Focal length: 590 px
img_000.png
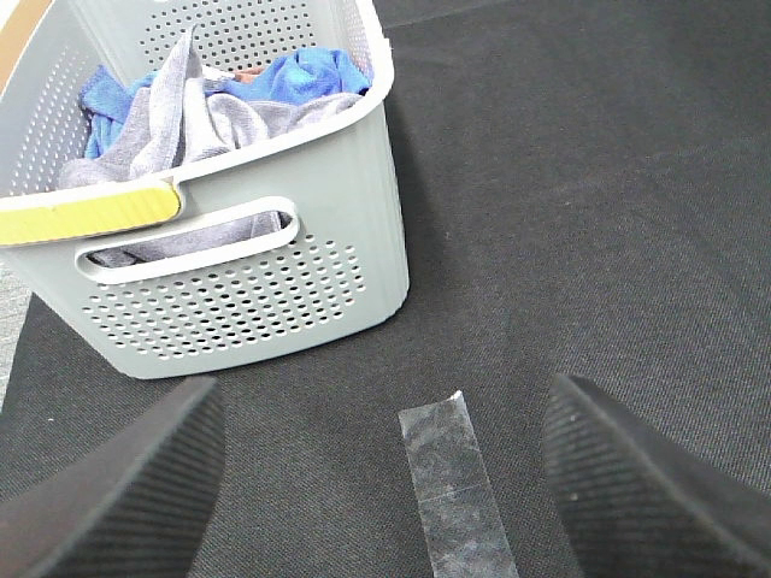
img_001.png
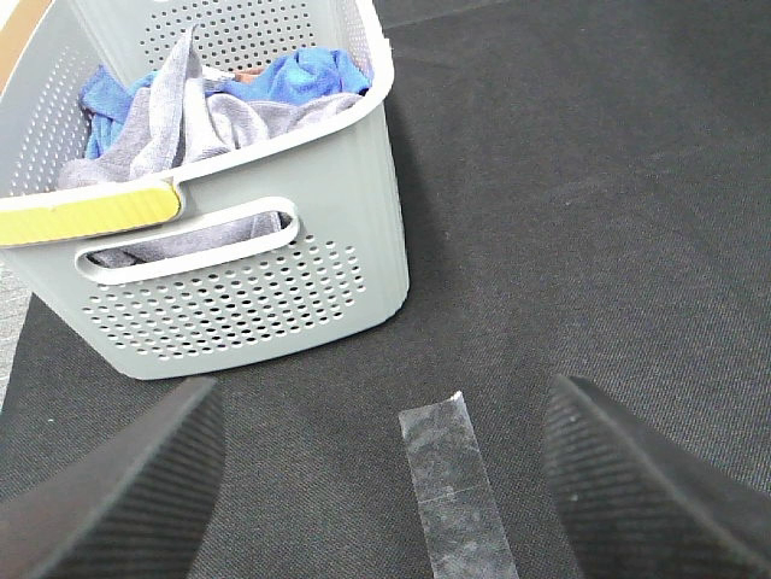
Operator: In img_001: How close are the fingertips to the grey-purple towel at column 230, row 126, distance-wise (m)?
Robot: 0.367 meters.
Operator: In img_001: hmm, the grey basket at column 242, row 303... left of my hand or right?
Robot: Left.
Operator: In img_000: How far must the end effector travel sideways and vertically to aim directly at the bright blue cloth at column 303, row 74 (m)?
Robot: Left: 0.062 meters / up: 0.041 meters.
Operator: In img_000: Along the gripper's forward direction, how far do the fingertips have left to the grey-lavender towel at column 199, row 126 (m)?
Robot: 0.325 meters.
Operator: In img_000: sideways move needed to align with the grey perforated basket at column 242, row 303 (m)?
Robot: Left: 0.085 meters.
